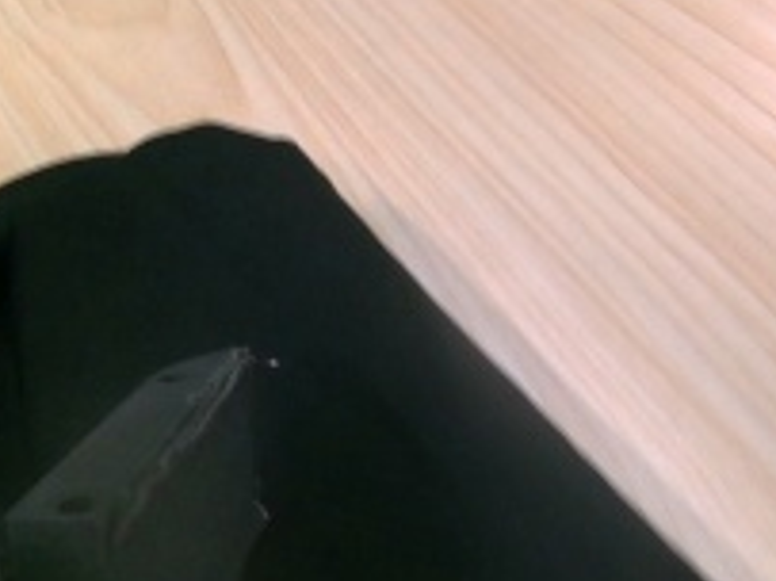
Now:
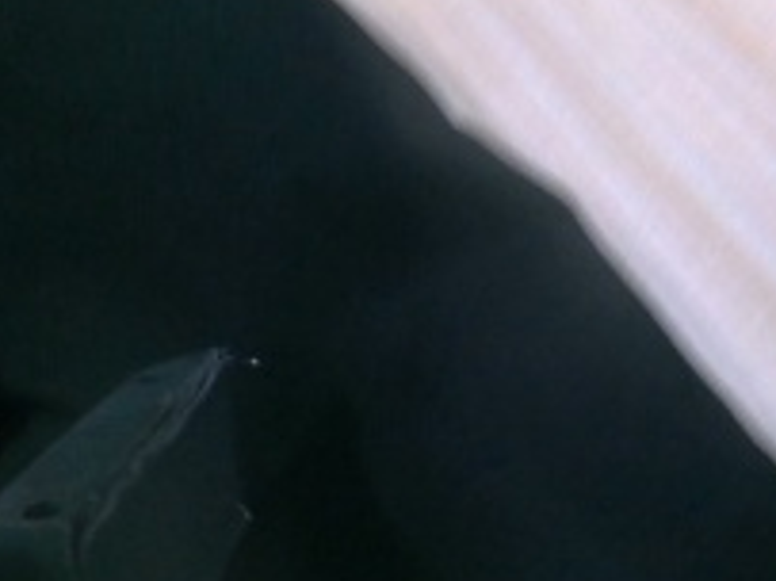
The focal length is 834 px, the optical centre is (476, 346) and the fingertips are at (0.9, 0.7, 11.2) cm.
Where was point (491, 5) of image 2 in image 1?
[486, 193]
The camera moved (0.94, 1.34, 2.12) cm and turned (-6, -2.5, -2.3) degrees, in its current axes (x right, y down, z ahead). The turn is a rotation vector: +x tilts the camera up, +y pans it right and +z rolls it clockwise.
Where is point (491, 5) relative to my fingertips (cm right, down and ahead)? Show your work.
In image 1: (486, 193)
Lens distortion: small
With the camera's turn undone = (486, 193) rotated by (6, 2.5, 2.3) degrees = (531, 102)
Shift in y = 102 - 5 = 97 px
Pixels from centre = 102 - 346 = -244 px
Depth = (focal length · move down - pixels from centre · move ahead) / shift = (834 · 1.34 - (-244) · 2.12) / 97 = (1117.56 - (-517.28)) / 97 = 1634.84 / 97 = 16.9 cm
Right of the camera = (x - centre x) · depth / focal length = (491 - 476) · 16.9 / 834 = 0.3 cm
Down from the camera = (y - centre y) · depth / focal length = (5 - 346) · 16.9 / 834 = -6.9 cm
From the fingertips = (right, down, depth) - fingertips = (0.3, -6.9, 16.9) - (0.9, 0.7, 11.2) = (-0.6, -7.6, 5.7) cm
Between the fingers? no
